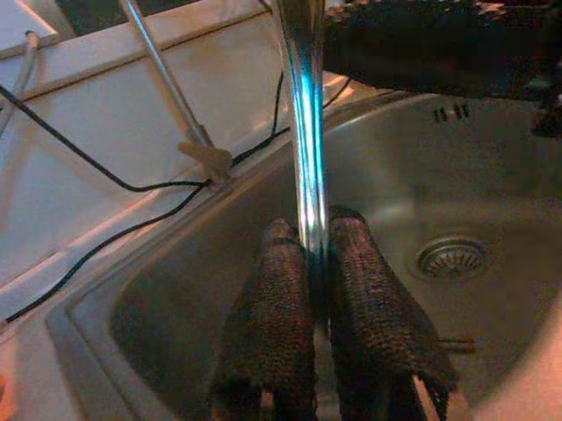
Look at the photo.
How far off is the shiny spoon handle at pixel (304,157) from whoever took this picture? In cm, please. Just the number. 8.8
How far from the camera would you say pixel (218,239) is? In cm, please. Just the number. 44.7
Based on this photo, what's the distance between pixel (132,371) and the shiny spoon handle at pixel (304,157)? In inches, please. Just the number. 8.1
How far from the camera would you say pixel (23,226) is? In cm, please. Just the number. 40.1
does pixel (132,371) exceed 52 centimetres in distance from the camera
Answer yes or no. No.
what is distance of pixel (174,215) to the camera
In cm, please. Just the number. 48.6
